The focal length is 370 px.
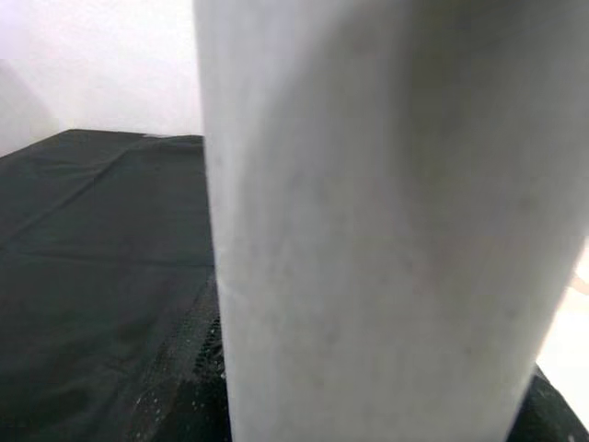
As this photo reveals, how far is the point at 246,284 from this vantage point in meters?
0.061

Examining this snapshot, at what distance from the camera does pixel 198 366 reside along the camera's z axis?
6.4 centimetres

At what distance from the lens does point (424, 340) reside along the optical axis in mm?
56

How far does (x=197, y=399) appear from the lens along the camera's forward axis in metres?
0.061

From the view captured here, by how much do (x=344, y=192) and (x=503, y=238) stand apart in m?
0.023

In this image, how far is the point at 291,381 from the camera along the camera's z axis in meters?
0.063

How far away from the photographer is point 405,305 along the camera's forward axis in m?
0.054

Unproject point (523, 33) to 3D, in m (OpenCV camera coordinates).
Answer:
(0.026, -0.021, 0.043)

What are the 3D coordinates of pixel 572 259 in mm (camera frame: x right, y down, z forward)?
(46, 7, 61)

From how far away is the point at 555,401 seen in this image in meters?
0.065

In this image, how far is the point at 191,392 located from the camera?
6.1cm

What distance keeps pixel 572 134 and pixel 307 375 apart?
5.2 centimetres

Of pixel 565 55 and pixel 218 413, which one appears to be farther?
pixel 218 413

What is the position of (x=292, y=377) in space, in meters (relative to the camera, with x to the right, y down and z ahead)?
(0.000, 0.027, 0.063)

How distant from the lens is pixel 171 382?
6.1 centimetres

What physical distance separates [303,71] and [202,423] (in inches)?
2.23

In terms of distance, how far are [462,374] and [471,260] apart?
0.020 m
